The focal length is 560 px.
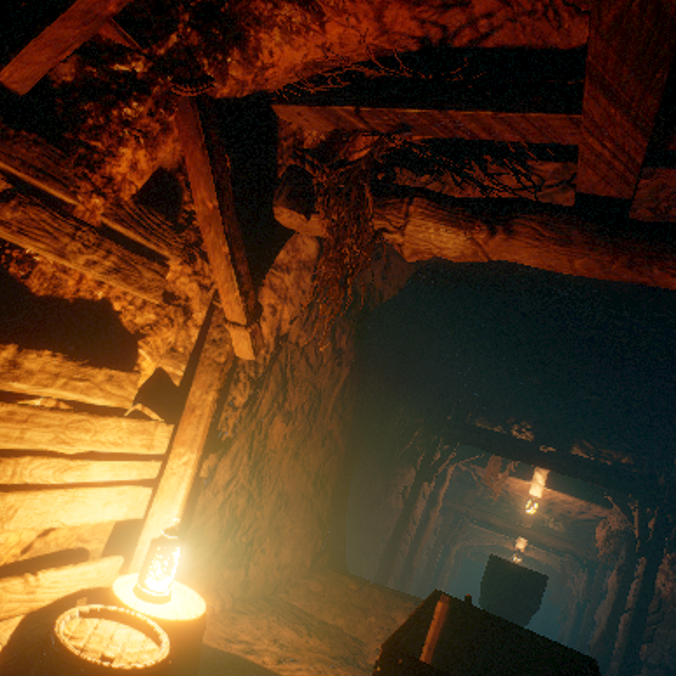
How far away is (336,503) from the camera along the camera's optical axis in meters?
8.08

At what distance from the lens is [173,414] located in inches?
167

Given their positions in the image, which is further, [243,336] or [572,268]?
[243,336]

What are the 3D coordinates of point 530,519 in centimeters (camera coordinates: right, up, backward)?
(544, -532, -1670)

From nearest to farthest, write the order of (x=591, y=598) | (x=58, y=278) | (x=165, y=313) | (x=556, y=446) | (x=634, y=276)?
(x=58, y=278)
(x=634, y=276)
(x=165, y=313)
(x=556, y=446)
(x=591, y=598)

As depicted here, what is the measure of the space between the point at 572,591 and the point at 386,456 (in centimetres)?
1360

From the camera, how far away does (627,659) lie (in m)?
9.62

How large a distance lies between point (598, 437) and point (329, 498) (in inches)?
248

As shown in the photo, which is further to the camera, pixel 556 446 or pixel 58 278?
pixel 556 446

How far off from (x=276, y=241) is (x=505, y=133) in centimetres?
170

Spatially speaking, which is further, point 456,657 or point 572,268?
point 456,657

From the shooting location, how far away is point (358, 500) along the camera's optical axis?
1074 cm

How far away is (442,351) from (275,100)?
26.0ft

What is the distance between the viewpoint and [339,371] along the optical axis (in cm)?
710

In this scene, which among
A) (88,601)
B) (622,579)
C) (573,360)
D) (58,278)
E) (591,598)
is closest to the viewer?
(58,278)

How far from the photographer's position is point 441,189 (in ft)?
15.4

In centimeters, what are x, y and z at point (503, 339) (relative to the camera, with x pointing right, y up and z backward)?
(261, -8, -956)

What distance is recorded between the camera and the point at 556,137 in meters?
3.11

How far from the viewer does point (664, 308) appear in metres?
6.59

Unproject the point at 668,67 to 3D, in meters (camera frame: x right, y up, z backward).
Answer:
(1.14, 0.94, -2.26)

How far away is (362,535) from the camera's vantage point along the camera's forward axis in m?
12.0

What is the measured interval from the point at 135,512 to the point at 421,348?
700 centimetres

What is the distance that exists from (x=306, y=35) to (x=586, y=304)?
5647mm
